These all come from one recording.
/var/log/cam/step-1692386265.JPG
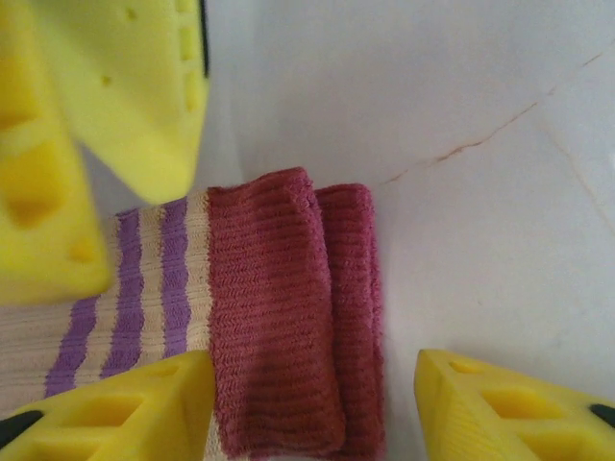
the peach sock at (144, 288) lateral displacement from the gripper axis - 58 mm left
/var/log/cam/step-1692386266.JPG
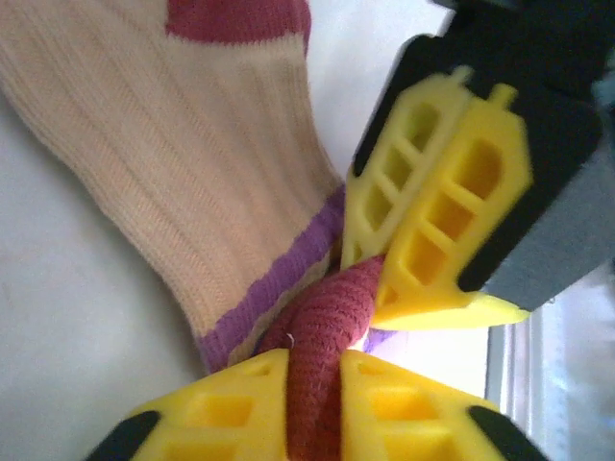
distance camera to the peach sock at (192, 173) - 106 mm
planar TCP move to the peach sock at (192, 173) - 34 mm left, 40 mm up
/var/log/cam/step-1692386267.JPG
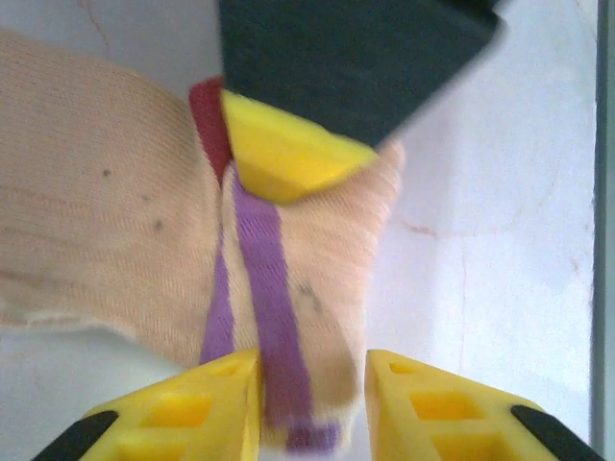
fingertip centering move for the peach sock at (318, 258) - 1 mm right, 21 mm up
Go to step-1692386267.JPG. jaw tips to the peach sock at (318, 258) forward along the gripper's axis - 19 mm
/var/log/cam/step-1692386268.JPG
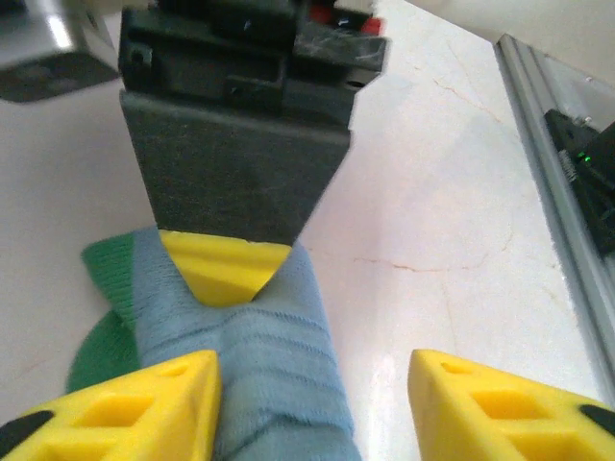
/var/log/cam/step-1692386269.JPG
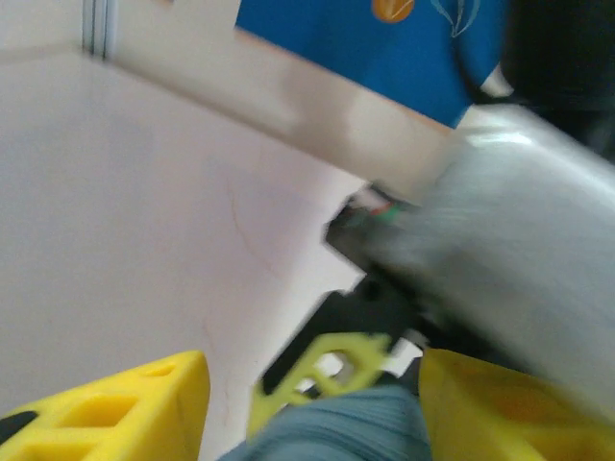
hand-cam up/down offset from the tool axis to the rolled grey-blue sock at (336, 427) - 6 mm down
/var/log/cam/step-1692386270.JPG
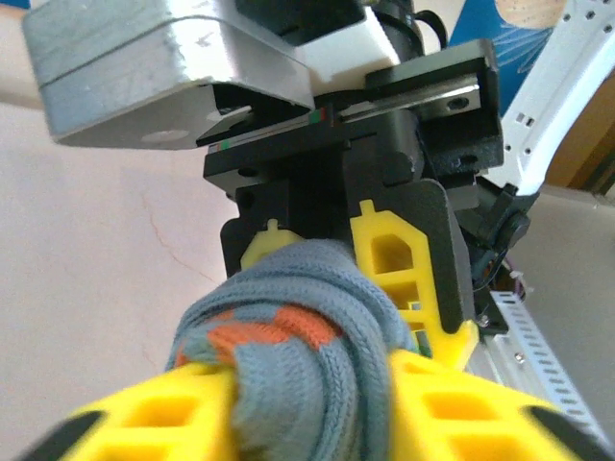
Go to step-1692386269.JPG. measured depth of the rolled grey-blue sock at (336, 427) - 86 mm
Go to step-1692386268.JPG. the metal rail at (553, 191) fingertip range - 305 mm
